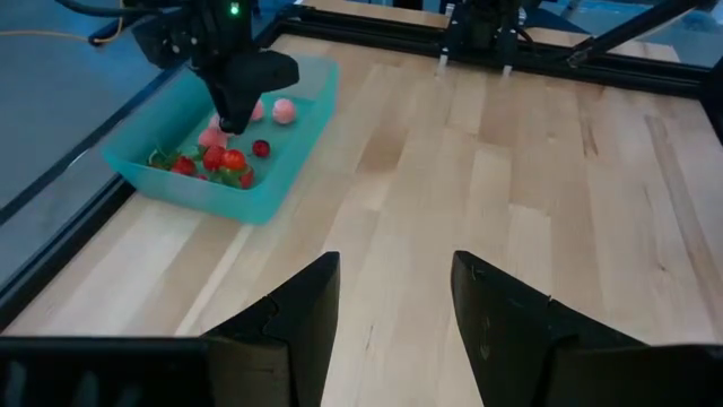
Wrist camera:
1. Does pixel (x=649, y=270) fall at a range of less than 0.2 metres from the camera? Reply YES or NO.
NO.
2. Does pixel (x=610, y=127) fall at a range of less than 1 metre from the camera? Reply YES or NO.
YES.
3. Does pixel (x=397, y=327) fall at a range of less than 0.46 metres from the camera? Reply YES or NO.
YES.
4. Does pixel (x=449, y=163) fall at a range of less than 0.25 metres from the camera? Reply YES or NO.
NO.
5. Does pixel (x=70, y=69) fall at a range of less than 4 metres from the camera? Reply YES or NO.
YES.
